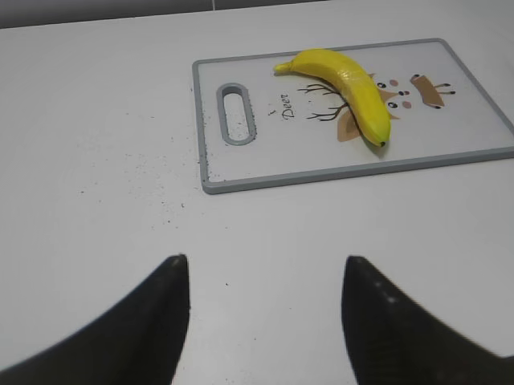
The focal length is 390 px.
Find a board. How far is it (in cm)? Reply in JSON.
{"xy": [265, 172], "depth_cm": 42.1}
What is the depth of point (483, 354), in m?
0.071
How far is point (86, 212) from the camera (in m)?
0.401
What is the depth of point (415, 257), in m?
0.358
